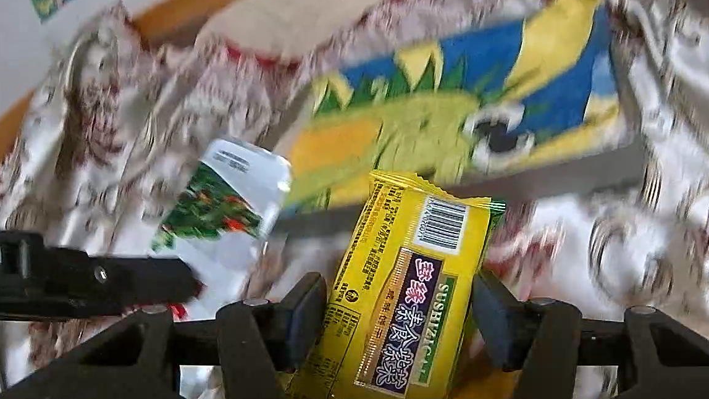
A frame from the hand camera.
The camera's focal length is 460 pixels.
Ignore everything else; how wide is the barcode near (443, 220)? Around 15 mm.
